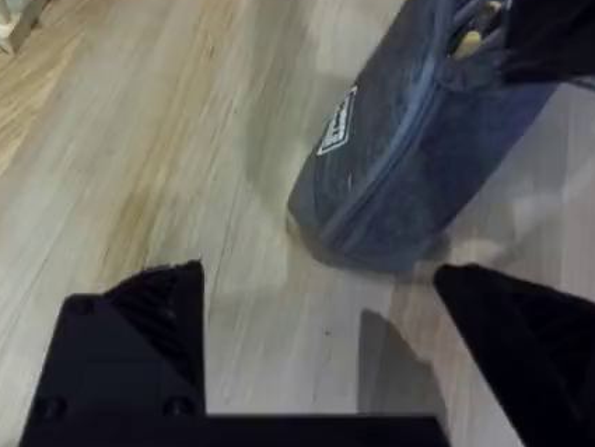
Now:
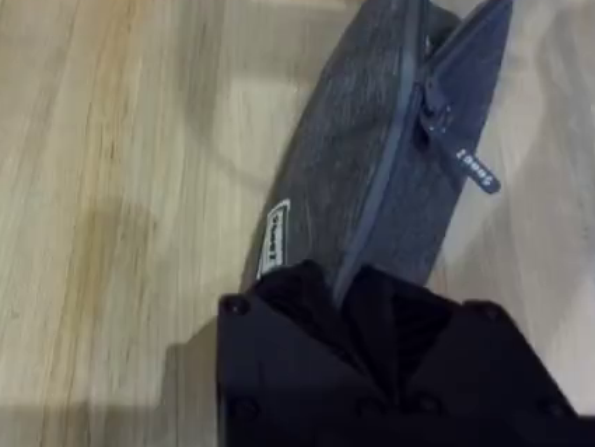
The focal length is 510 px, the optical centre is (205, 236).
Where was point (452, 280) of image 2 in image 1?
[495, 211]
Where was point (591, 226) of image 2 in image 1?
out of view
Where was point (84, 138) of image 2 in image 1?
[192, 36]
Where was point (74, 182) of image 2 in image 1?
[176, 67]
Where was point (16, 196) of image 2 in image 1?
[128, 68]
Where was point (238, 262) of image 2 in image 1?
[300, 154]
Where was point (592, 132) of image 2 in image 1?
out of view
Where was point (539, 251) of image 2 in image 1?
[588, 206]
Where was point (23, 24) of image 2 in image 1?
out of view
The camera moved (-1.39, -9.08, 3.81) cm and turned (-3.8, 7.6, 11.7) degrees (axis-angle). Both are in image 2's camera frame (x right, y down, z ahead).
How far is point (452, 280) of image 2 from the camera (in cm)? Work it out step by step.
Match in image 1: (495, 211)
Lens distortion: small
Without the rotation = (495, 211) rotated by (3.8, -7.6, -11.7) degrees = (400, 131)
Parallax in y = 131 - 280 = -149 px
Pixels from centre = 131 - 236 = -105 px
Depth = (focal length * move down - pixels from centre * move ahead) / parallax = (510 * (-9.08) - (-105) * 3.81) / (-149) = (-4630.8 - (-400.05)) / (-149) = -4230.75 / (-149) = 28.4 cm
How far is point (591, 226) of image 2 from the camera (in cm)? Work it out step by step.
Match in image 1: out of view, so can't triangulate
Depth: about 30.8 cm
